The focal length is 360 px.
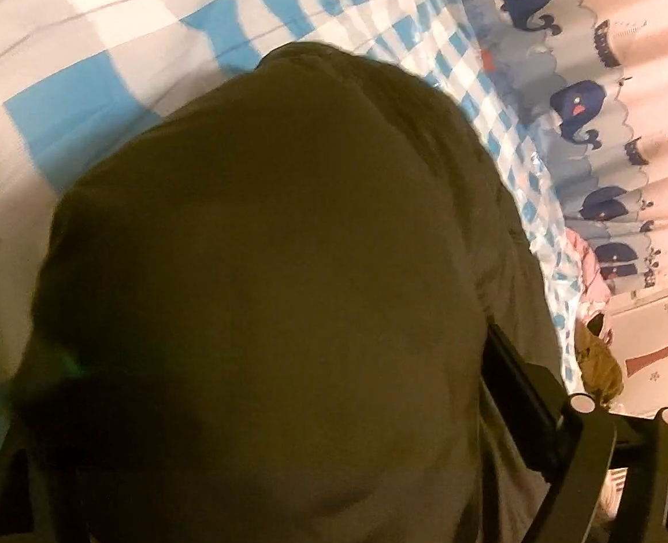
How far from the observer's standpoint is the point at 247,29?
0.19 metres

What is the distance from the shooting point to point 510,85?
3.047 feet

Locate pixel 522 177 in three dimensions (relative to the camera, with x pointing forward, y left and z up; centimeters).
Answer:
(81.0, -48.3, 23.3)

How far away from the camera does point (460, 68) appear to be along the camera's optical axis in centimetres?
63.8

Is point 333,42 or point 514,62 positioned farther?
point 514,62

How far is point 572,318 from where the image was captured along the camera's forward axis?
1153 millimetres

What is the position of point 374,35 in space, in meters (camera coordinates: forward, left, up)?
(0.401, -0.052, 0.311)

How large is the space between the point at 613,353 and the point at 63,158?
2.09 m

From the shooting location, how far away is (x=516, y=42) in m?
0.81

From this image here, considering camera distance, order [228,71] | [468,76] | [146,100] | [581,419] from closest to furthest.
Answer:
[581,419] < [146,100] < [228,71] < [468,76]

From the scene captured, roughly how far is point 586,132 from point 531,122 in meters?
0.23

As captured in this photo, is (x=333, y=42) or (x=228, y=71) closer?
(x=228, y=71)

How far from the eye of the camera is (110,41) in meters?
0.10

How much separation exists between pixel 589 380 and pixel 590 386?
0.091 feet

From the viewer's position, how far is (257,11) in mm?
201

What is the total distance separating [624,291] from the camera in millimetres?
1363

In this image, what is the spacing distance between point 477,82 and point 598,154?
0.65m

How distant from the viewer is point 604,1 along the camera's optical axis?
595mm

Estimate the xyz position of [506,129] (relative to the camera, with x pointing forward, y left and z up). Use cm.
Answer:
(75.8, -42.3, 34.1)

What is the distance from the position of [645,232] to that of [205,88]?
5.495ft

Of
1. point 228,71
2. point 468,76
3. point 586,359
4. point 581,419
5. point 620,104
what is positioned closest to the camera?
point 581,419

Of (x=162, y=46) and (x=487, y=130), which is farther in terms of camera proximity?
(x=487, y=130)

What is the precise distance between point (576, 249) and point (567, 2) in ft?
3.28
